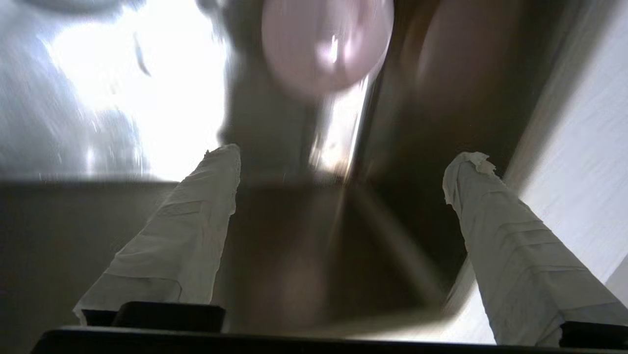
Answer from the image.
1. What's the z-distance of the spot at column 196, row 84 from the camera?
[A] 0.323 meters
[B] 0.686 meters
[A]
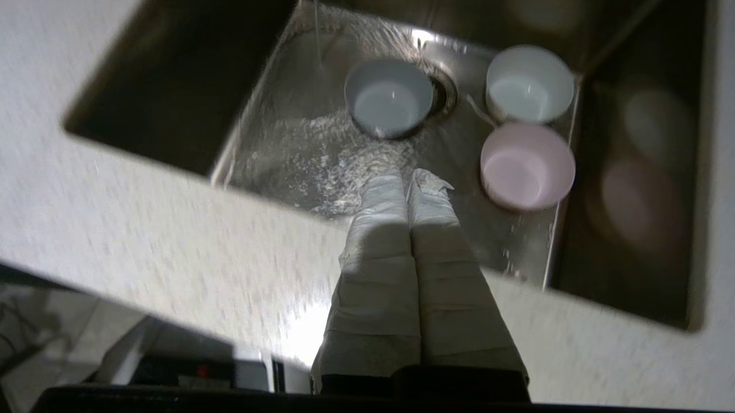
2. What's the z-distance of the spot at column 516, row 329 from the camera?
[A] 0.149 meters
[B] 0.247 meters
[B]
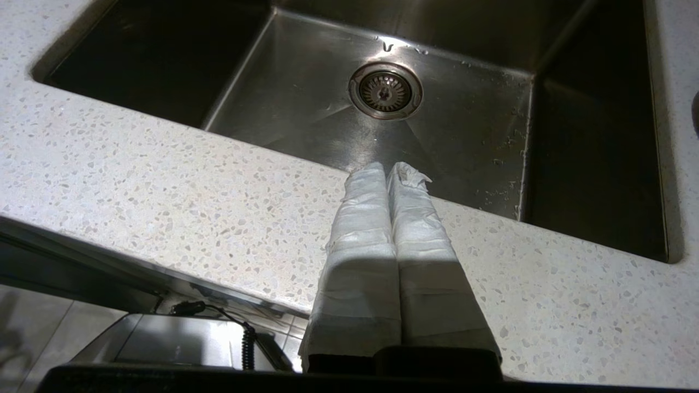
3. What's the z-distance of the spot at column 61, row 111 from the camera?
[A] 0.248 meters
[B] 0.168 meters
[A]
